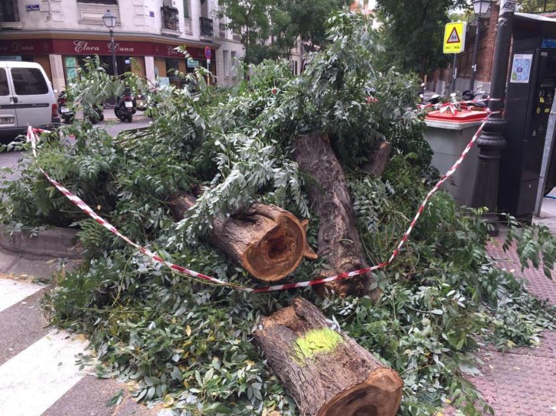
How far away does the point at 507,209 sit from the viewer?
5887mm

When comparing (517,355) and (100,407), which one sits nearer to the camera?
(100,407)

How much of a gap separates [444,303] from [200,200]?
194 centimetres

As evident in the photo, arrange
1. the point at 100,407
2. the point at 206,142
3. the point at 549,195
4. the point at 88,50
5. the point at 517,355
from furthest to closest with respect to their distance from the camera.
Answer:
the point at 88,50
the point at 549,195
the point at 206,142
the point at 517,355
the point at 100,407

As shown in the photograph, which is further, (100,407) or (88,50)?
(88,50)

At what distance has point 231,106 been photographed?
497 cm

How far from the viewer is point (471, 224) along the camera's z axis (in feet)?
14.4

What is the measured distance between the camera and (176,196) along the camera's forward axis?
14.3 feet

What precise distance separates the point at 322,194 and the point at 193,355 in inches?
70.4

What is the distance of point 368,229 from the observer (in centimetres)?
407

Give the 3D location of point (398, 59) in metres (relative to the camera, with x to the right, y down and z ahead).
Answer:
(6.01, -7.45, 23.38)

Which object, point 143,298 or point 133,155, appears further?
point 133,155

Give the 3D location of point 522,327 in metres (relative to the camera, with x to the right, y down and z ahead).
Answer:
(1.86, 0.91, 3.56)

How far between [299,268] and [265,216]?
542 mm

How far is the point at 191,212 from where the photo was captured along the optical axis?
3604 millimetres

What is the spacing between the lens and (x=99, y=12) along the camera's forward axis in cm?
2622

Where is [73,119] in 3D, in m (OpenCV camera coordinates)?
(-2.20, -0.96, 5.02)

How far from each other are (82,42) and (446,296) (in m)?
27.6

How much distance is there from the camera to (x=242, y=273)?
3.51m

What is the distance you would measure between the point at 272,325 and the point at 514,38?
4.62 m

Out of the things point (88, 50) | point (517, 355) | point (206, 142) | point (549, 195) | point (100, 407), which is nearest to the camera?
point (100, 407)

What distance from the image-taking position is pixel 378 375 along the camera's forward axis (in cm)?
252

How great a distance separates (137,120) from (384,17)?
13.5 metres
